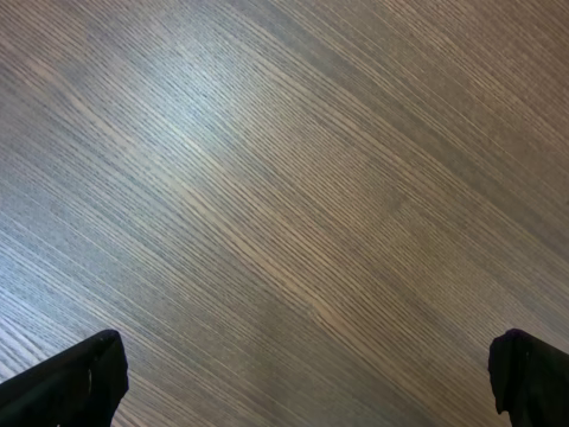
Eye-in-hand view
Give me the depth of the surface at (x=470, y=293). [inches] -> 9.8
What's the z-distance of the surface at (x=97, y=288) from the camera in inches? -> 9.7
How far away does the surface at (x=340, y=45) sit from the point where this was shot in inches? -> 9.6
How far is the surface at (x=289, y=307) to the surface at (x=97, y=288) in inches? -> 4.7
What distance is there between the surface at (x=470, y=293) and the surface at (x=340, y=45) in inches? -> 7.3
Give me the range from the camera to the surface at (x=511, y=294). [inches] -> 9.9
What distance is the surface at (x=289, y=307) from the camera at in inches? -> 9.8
